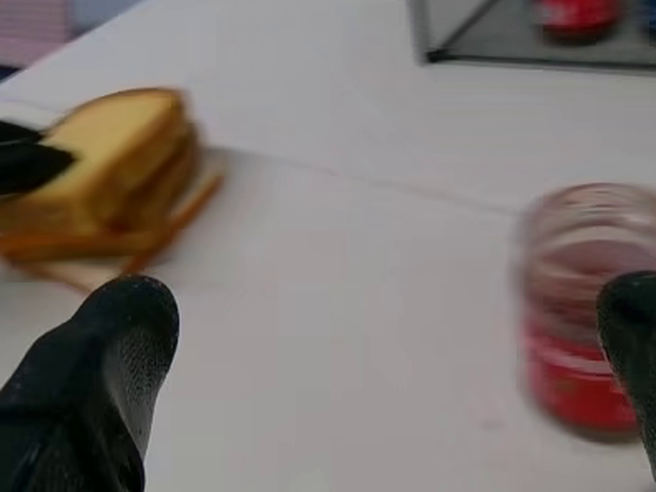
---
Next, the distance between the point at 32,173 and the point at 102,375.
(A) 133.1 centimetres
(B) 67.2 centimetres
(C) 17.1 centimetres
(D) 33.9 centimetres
D
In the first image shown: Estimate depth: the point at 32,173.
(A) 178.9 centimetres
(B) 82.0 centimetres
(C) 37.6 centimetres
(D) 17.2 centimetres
C
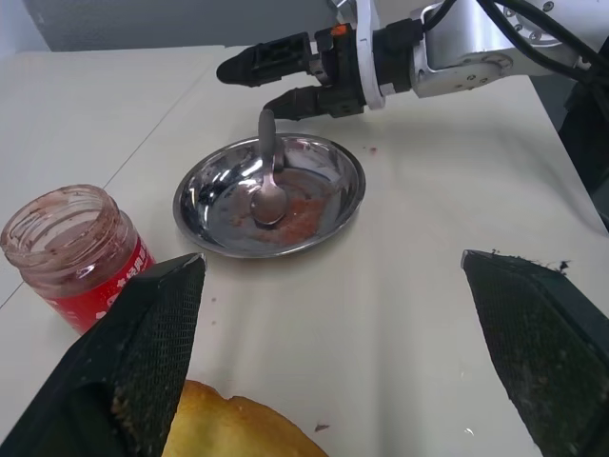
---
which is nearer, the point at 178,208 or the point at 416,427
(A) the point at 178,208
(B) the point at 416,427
B
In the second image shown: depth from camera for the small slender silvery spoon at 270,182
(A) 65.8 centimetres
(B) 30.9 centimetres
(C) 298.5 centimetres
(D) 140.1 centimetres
B
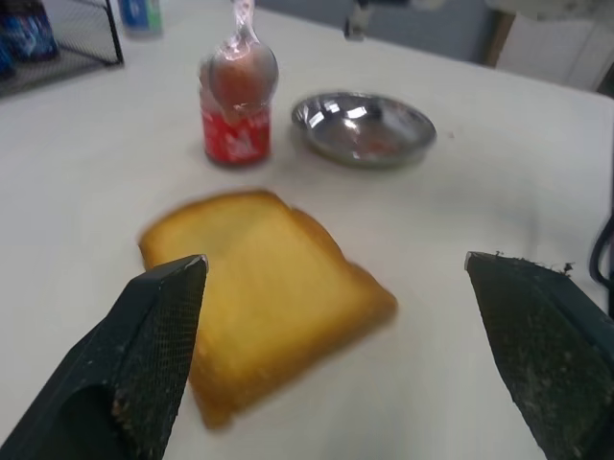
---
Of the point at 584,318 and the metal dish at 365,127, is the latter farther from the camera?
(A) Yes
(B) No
A
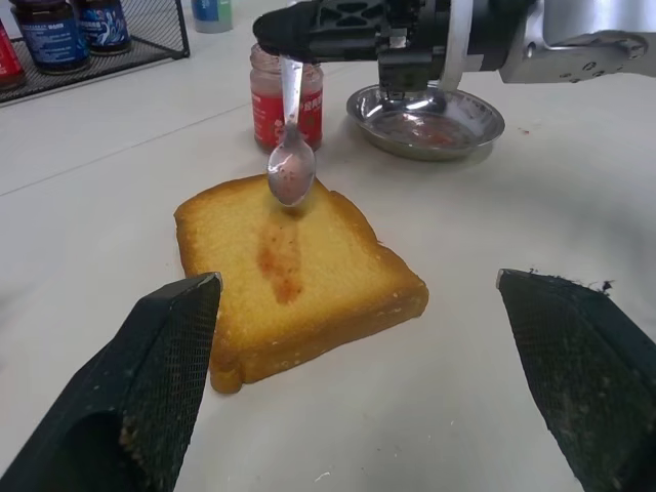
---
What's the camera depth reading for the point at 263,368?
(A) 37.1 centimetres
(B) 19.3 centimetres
B
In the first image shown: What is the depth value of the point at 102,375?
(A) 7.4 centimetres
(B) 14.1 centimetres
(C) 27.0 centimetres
A
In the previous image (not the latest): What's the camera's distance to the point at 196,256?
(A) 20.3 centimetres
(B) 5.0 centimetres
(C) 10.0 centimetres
C
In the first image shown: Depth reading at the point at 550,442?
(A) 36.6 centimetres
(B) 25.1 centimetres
B
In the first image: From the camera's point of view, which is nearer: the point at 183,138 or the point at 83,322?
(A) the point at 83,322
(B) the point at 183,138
A
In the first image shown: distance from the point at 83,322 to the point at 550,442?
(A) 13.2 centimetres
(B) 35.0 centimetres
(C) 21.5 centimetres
C
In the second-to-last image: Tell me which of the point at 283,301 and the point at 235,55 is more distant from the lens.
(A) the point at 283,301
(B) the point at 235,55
B
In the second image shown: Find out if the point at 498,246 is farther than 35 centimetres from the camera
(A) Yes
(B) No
B
